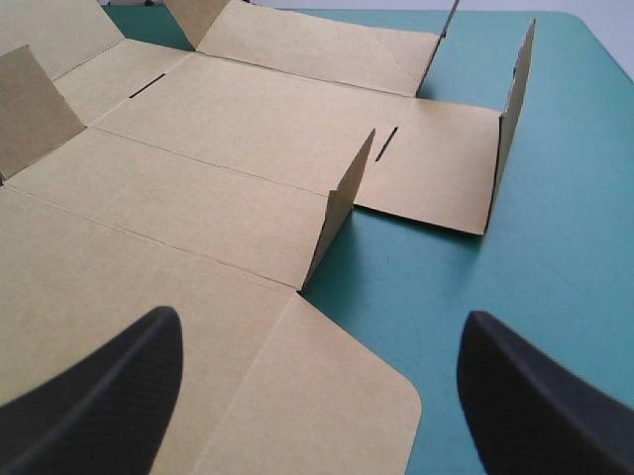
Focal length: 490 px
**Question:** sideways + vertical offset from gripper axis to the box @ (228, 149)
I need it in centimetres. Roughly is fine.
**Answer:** 8 cm left / 3 cm down

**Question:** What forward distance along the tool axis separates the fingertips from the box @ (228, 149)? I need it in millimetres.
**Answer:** 341 mm

